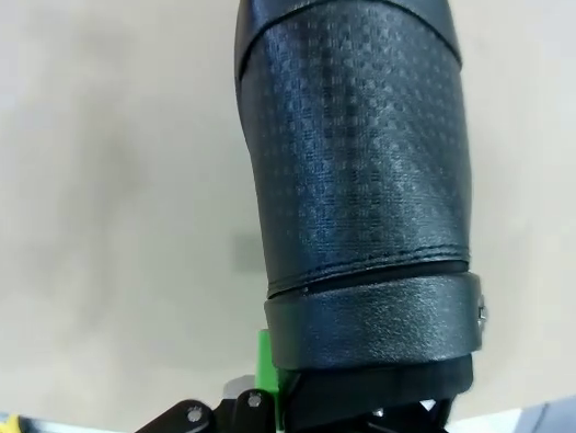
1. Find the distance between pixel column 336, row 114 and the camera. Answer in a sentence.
From where the picture was taken, pixel column 336, row 114 is about 9.7 centimeters away.
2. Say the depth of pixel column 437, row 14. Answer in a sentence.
The range from the camera to pixel column 437, row 14 is 10.2 centimeters.
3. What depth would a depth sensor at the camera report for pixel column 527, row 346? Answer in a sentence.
The scene depth at pixel column 527, row 346 is 27.7 centimeters.
